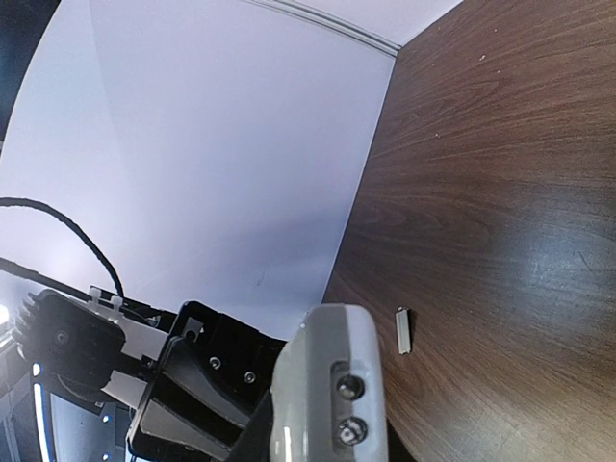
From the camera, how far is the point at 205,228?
72.1cm

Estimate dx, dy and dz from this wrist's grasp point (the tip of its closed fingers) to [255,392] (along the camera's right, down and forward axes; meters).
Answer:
(-0.032, 0.031, 0.063)

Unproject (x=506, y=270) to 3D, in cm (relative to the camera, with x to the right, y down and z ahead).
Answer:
(18.4, 4.0, 27.2)

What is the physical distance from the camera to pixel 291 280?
776 mm

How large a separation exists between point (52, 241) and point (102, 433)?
205.18 inches

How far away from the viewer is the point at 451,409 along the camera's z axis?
27.4 cm

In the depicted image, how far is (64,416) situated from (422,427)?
5.060 metres

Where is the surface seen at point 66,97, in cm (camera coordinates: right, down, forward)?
(-61.4, -32.8, 60.8)

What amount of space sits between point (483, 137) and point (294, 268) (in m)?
0.533

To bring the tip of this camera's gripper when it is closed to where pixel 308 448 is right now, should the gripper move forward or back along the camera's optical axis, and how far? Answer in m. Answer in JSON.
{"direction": "back", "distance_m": 0.045}

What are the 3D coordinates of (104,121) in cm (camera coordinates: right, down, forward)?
(-49.7, -25.6, 64.1)

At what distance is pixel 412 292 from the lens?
16.40 inches

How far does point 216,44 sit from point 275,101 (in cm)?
21.3

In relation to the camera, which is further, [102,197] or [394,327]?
[102,197]

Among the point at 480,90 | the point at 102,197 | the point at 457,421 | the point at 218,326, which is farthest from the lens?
the point at 102,197

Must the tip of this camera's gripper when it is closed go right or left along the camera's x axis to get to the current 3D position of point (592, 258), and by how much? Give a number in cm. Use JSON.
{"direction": "right", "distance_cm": 21.1}

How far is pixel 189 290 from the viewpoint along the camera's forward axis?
72.5 centimetres

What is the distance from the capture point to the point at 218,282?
2.422ft

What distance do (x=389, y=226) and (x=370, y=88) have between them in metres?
0.430

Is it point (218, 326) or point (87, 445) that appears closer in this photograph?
point (218, 326)

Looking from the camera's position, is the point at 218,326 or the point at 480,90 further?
the point at 480,90

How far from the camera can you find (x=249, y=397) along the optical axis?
0.494ft

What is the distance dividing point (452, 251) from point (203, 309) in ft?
0.961

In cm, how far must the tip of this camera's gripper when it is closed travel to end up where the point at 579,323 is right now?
21.7

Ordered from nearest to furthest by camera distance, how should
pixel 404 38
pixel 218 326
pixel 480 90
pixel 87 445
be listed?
pixel 218 326 < pixel 480 90 < pixel 404 38 < pixel 87 445

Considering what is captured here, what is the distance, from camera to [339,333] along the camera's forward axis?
0.197ft

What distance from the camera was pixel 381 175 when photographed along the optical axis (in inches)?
24.65
